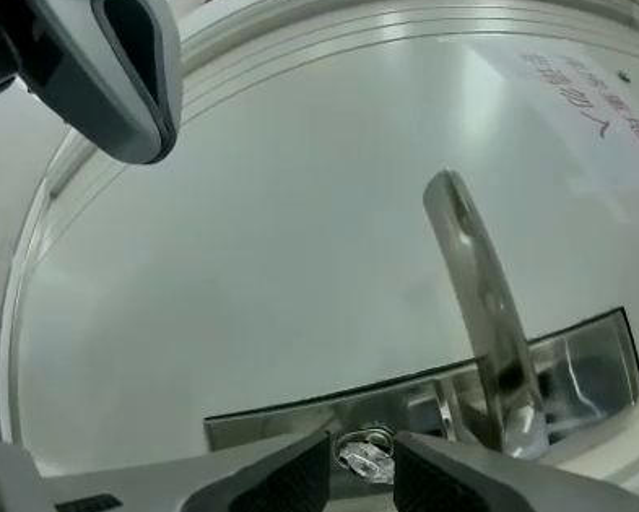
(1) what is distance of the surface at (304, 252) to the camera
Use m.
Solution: around 0.19 m
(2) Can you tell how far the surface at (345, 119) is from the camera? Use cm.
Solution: around 25 cm
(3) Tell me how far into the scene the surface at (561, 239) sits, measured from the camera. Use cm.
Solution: around 13 cm
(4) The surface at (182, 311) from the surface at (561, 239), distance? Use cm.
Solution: around 32 cm
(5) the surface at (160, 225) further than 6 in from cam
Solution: yes
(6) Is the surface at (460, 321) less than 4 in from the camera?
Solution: no
